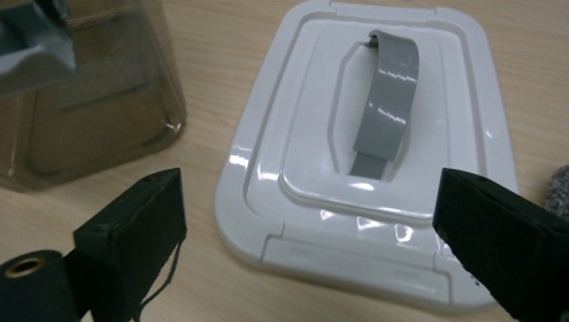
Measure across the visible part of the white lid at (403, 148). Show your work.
Actual size ≈ 17.3 cm
Endpoints: (245, 111), (514, 175)
Size in the image = sqrt((514 - 245)^2 + (175 - 111)^2) = 277 px
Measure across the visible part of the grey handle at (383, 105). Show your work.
Actual size ≈ 2.4 cm
Endpoints: (367, 103), (409, 110)
Size in the image = sqrt((409 - 367)^2 + (110 - 103)^2) = 43 px
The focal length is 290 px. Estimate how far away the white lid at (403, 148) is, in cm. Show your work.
Distance from the camera = focal length * actual size / size in the image = 290 * 17.3 / 277 = 18.1 cm
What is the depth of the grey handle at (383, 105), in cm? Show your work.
Distance from the camera = focal length * actual size / size in the image = 290 * 2.4 / 43 = 16.2 cm
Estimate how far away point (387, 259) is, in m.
0.148
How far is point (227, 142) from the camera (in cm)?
20.4
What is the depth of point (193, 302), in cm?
15.2
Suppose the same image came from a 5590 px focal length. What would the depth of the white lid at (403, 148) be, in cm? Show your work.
Distance from the camera = focal length * actual size / size in the image = 5590 * 17.3 / 277 = 349.1 cm
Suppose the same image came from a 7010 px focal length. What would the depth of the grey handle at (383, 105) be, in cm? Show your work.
Distance from the camera = focal length * actual size / size in the image = 7010 * 2.4 / 43 = 391.3 cm
